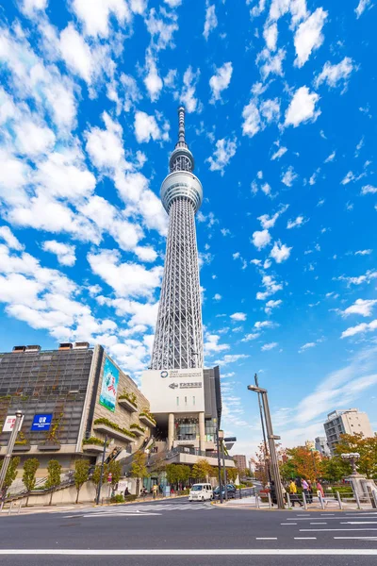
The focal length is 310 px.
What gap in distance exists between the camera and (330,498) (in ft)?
101

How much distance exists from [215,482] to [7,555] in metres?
71.4

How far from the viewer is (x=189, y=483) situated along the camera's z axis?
6012cm

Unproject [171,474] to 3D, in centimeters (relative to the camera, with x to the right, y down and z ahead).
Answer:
(-254, 2797, 4519)

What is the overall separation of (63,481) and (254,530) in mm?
30411

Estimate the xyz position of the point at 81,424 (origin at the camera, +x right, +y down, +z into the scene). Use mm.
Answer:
(-12763, 16924, 36969)

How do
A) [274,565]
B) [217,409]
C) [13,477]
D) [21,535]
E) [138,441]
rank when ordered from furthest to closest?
1. [217,409]
2. [138,441]
3. [13,477]
4. [21,535]
5. [274,565]

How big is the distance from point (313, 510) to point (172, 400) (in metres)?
54.7

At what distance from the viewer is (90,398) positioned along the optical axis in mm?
39781

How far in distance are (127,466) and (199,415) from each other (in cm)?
2995

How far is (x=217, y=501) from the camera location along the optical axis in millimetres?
30938

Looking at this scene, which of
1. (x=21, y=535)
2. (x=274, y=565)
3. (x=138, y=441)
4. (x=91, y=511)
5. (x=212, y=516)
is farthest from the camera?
(x=138, y=441)

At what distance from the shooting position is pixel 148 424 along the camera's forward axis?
65.5m

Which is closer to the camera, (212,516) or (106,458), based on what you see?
(212,516)

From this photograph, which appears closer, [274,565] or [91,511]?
[274,565]

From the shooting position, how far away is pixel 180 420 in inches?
2879

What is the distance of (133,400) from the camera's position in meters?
54.5

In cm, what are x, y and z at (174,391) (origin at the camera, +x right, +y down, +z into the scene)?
(-314, 2482, 7125)

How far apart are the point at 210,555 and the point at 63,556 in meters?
3.29

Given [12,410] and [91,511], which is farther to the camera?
[12,410]

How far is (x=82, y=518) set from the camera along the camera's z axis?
16.2 metres

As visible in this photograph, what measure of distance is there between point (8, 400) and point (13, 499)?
1332 cm

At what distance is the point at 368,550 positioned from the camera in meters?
7.05
